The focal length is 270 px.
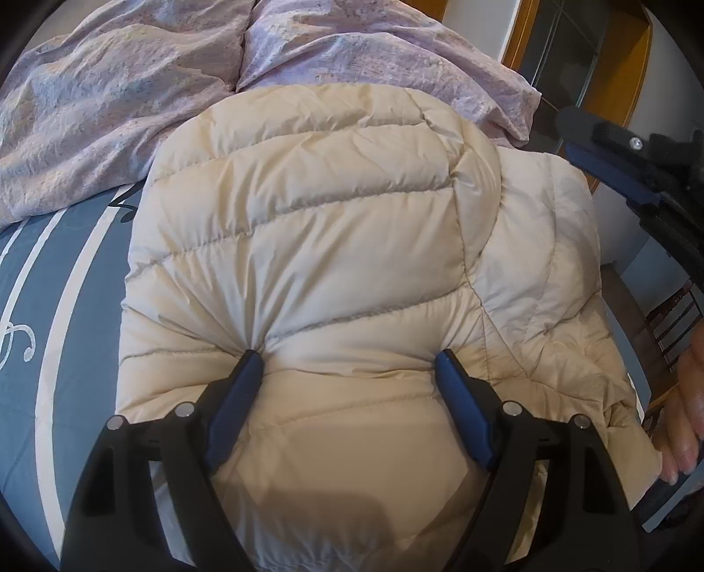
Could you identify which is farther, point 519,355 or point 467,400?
point 519,355

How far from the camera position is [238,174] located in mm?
102

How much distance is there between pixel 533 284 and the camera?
113mm

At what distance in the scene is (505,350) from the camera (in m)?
0.114

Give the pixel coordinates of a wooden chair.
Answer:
(673, 321)

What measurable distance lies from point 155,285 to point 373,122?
0.130m

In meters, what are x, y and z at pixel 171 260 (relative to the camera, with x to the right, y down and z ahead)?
(-0.078, -0.012, 0.099)

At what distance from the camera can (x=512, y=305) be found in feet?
0.381

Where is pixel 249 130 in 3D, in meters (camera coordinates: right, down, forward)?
(-0.049, -0.076, 0.109)

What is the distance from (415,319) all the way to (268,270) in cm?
6.4

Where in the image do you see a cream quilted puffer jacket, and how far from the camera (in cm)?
[317, 247], 10.4 cm

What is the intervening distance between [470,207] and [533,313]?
2.48 inches

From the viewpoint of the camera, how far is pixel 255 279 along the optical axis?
0.343 ft

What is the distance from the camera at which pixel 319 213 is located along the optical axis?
0.106m

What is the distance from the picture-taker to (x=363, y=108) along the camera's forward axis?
4.76 inches

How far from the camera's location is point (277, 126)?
111mm

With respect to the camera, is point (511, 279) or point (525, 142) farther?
point (525, 142)

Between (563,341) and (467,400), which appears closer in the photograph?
(467,400)

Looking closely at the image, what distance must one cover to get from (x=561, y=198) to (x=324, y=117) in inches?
5.33
